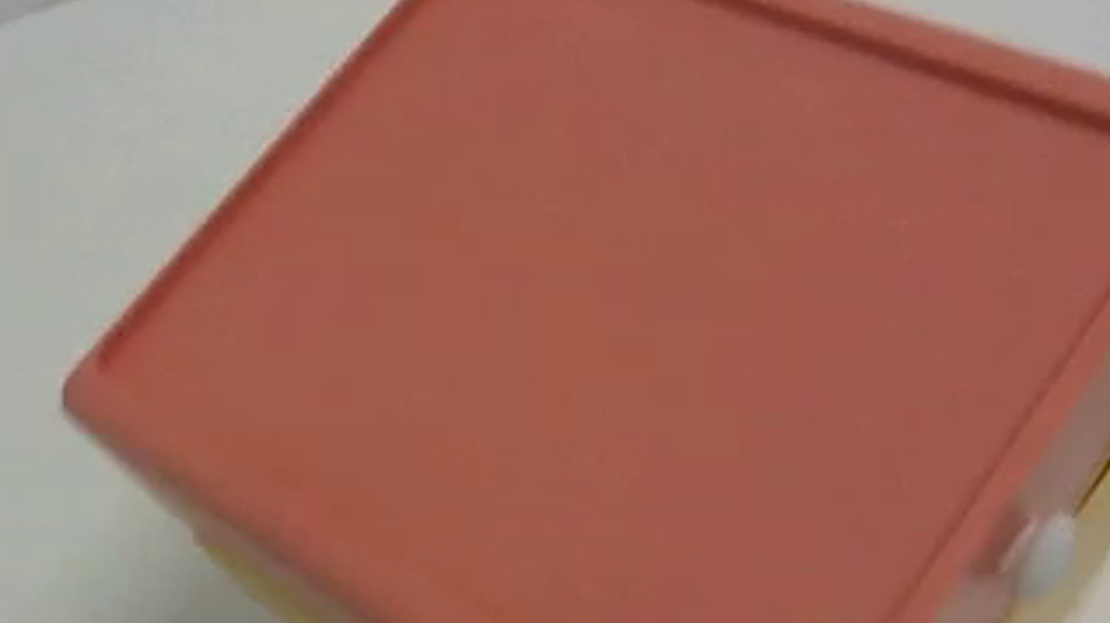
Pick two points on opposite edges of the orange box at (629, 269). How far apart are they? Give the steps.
Real size ~ 21.5 cm
Edges: (349, 68), (1074, 588)
Size in the image = sqrt((1074 - 349)**2 + (588 - 68)**2) = 892 px
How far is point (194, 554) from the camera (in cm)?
47.5
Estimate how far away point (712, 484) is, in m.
0.273
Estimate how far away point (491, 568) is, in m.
0.280
